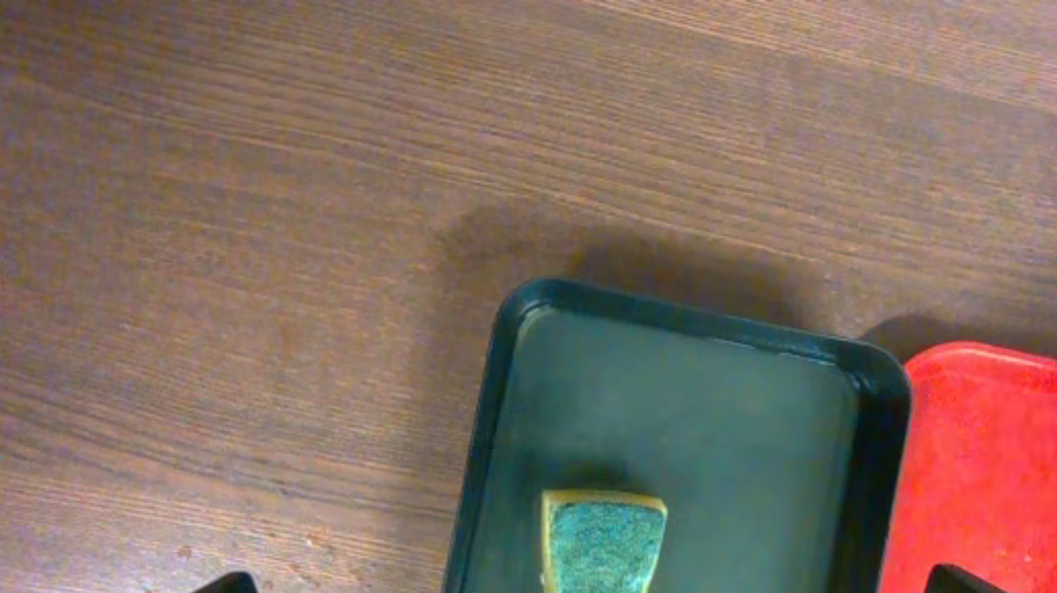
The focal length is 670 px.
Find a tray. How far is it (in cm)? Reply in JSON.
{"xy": [711, 411], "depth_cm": 32.8}
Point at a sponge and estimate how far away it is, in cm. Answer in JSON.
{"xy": [602, 526], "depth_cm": 29.6}
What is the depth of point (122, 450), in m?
0.31
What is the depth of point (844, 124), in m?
0.35
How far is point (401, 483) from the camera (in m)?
0.32
